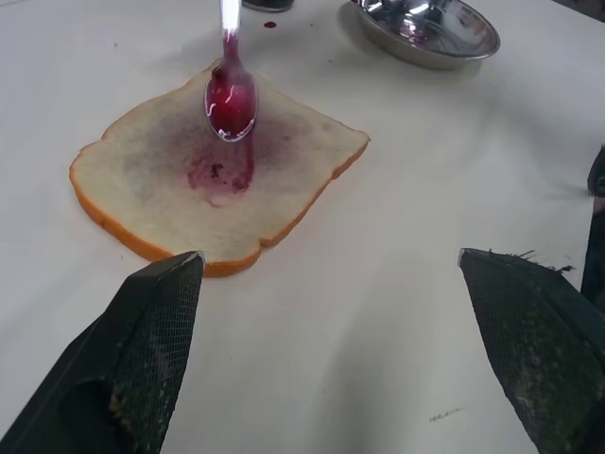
Operator: How far is the point at <491, 156> from where the picture was taken?
Robot: 10.2 in.
Operator: For this image, determine the depth of the red-purple jam at <218, 173>.
Robot: 7.0 in.
Operator: depth of the jam-coated bowl at <231, 99>
Robot: 7.8 in.
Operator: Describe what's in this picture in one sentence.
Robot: A spoon with red-purple jam is held over a jam-smeared slice of white bread on a white table, with a metal bowl behind and two dark gripper fingers in the foreground.
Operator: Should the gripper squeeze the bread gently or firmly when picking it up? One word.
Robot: Gently
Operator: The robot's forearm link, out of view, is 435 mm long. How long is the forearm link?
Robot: 435 mm
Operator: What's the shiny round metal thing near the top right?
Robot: a metal bowl
